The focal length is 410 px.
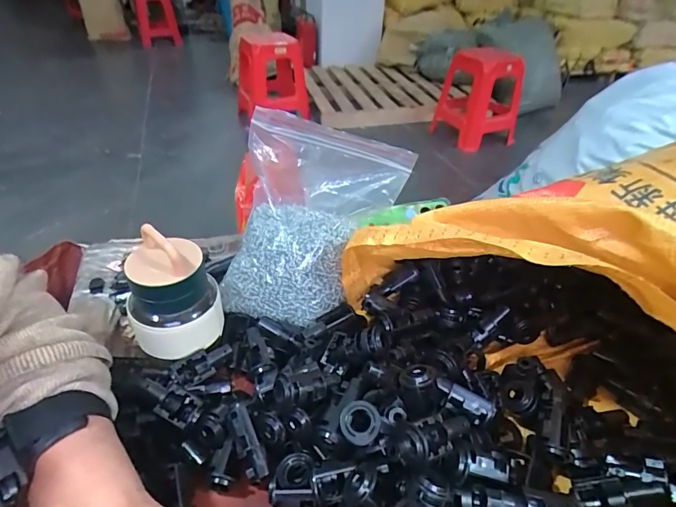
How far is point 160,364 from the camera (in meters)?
0.36

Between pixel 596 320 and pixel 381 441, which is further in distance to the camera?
pixel 596 320

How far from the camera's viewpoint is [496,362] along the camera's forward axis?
1.299 ft

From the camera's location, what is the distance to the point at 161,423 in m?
0.33

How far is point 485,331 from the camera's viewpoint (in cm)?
39.2

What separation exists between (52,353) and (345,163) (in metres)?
0.29

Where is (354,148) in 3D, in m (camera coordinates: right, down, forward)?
(0.017, -0.104, 0.405)

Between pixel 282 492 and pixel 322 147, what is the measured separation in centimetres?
29.6

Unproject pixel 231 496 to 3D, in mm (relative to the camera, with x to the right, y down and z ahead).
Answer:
(-79, 180, 303)

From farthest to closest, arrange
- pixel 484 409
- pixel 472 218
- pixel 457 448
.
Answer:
pixel 472 218
pixel 484 409
pixel 457 448

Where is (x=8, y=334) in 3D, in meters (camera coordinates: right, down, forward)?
(-0.207, 0.051, 0.257)

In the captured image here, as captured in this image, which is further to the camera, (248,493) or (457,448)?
(248,493)

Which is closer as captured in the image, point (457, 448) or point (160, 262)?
point (457, 448)

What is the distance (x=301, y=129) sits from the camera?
380mm

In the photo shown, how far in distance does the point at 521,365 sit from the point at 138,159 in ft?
7.89

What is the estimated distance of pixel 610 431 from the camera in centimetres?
33.8

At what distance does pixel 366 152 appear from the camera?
409 mm

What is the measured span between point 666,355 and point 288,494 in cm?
36.8

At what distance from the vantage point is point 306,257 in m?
0.38

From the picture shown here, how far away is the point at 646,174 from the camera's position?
42.2cm

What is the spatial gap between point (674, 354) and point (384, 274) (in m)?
0.28

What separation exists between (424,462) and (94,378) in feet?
0.72

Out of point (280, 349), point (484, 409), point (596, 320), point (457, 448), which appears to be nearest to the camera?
point (457, 448)
